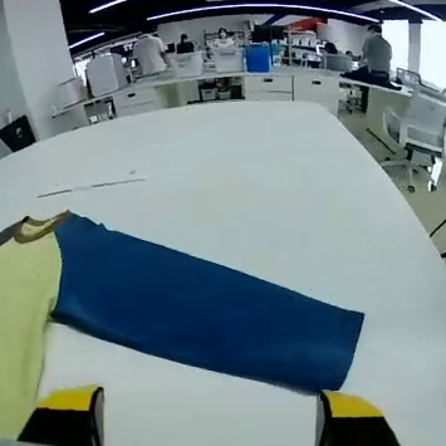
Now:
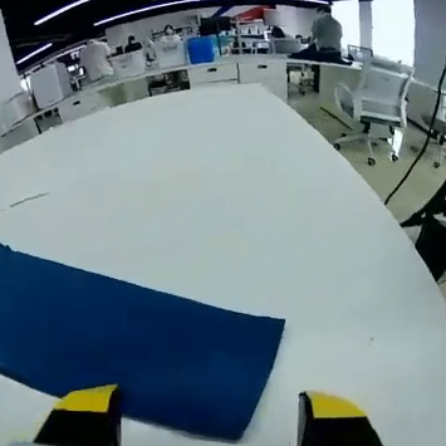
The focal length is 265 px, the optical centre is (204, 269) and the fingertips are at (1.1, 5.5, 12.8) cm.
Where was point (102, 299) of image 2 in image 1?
[200, 280]
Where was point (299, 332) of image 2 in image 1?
[369, 326]
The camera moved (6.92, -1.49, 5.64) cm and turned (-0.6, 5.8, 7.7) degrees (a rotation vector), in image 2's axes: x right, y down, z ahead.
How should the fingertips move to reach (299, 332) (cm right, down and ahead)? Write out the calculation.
In image 1: (369, 326)
Lens distortion: too large to triangulate
Depth: about 16.7 cm
Right of the camera: about 6.4 cm
Down from the camera: about 4.3 cm
From the fingertips = (right, down, depth) - fingertips = (6.4, 4.3, 16.7) - (1.1, 5.5, 12.8) = (5.3, -1.2, 3.9) cm
Would closing now pinch that exact spot? no
